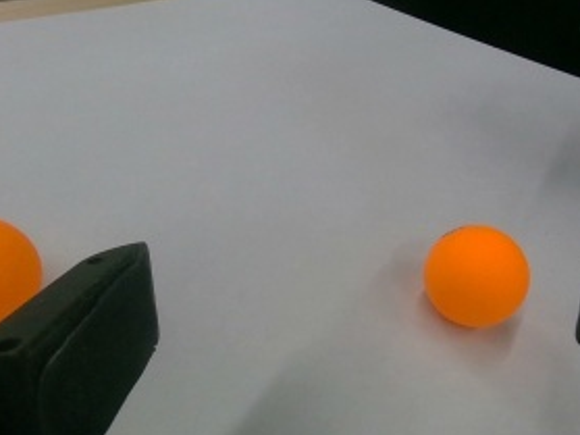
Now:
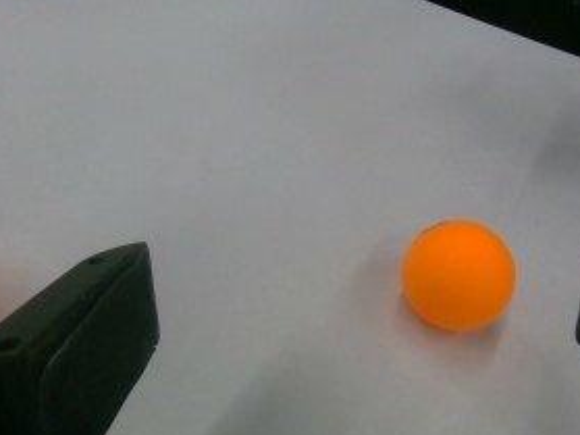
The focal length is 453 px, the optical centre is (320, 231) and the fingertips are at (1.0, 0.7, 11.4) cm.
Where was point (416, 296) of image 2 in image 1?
[437, 295]
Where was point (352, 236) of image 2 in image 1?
[374, 241]
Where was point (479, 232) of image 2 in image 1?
[496, 236]
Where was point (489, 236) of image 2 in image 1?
[506, 240]
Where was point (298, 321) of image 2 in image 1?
[324, 318]
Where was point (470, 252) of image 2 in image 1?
[488, 253]
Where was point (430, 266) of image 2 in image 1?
[450, 267]
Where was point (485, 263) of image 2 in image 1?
[501, 265]
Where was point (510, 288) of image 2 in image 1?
[524, 288]
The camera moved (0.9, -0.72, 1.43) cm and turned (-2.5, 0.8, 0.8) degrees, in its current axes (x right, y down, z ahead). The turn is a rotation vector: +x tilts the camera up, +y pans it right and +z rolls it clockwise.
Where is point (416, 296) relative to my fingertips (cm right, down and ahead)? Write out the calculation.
In image 1: (437, 295)
Lens distortion: small
With the camera's turn undone = (437, 295) rotated by (2.5, -0.8, -0.8) degrees = (430, 273)
Disparity in y = 273 - 296 = -23 px
Pixels from centre = 273 - 231 = 42 px
Depth = (focal length × move down - pixels from centre × move ahead) / disparity = (453 × (-0.72) - 42 × 1.43) / (-23) = (-326.16 - 60.06) / (-23) = -386.22 / (-23) = 16.8 cm
Right of the camera = (x - centre x) × depth / focal length = (416 - 320) × 16.8 / 453 = 3.6 cm
Down from the camera = (y - centre y) × depth / focal length = (296 - 231) × 16.8 / 453 = 2.4 cm
Offset = (right, down, depth) - fingertips = (3.6, 2.4, 16.8) - (1.0, 0.7, 11.4) = (2.6, 1.7, 5.4) cm
Between the fingers? no
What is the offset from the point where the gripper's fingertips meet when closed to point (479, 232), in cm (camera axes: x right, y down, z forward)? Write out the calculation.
In image 1: (496, 236)
Lens distortion: small
With the camera's turn undone = (496, 236) rotated by (2.5, -0.8, -0.8) degrees = (489, 214)
Disparity in y = 214 - 232 = -18 px
Pixels from centre = 214 - 231 = -17 px
Depth = (focal length × move down - pixels from centre × move ahead) / disparity = (453 × (-0.72) - (-17) × 1.43) / (-18) = (-326.16 - (-24.31)) / (-18) = -301.85 / (-18) = 16.8 cm
Right of the camera = (x - centre x) × depth / focal length = (479 - 320) × 16.8 / 453 = 5.9 cm
Down from the camera = (y - centre y) × depth / focal length = (232 - 231) × 16.8 / 453 = 0.0 cm
Offset = (right, down, depth) - fingertips = (5.9, 0.0, 16.8) - (1.0, 0.7, 11.4) = (4.9, -0.7, 5.4) cm
Between the fingers? no
